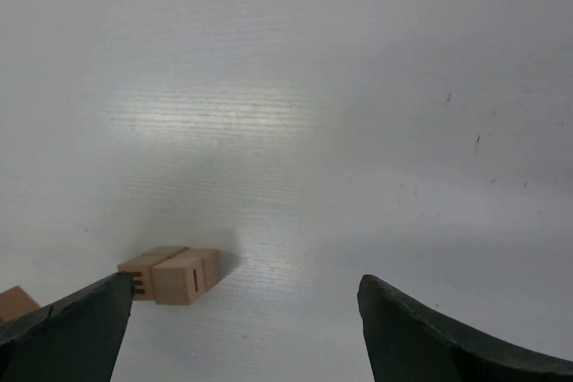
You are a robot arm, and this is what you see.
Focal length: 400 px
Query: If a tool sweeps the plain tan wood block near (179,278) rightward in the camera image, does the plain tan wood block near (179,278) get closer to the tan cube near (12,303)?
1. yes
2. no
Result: 2
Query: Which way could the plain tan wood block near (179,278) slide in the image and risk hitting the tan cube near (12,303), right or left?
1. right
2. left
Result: 2
